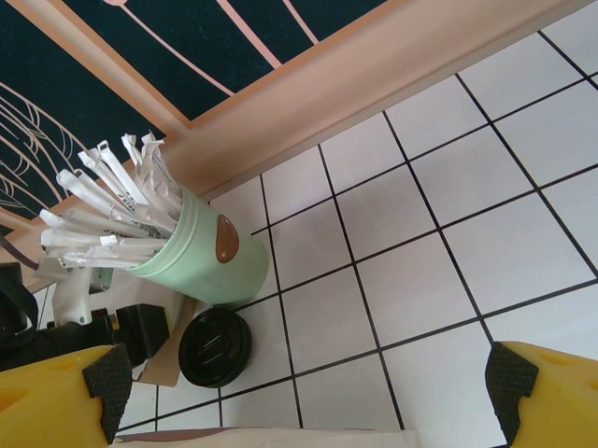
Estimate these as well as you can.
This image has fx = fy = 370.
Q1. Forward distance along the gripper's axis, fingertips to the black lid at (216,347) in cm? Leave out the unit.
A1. 26.3

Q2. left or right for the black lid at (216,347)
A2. left

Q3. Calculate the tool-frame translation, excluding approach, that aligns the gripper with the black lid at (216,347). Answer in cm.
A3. 10.2 left, 25.3 down

